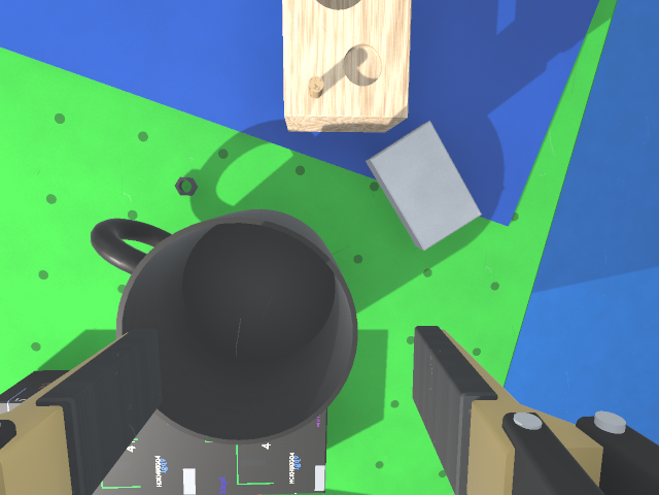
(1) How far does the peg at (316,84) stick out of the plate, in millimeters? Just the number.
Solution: 12
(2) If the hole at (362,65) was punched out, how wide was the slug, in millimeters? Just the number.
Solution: 17
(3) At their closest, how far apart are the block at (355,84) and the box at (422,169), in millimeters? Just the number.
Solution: 7
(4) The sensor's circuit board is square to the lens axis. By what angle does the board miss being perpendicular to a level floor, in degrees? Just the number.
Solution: 80
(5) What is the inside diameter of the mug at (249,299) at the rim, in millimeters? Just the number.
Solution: 88
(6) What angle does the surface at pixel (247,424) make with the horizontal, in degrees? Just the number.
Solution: 89
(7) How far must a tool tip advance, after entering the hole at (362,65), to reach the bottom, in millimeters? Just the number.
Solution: 4
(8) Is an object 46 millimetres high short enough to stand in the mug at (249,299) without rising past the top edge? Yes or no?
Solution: Yes.
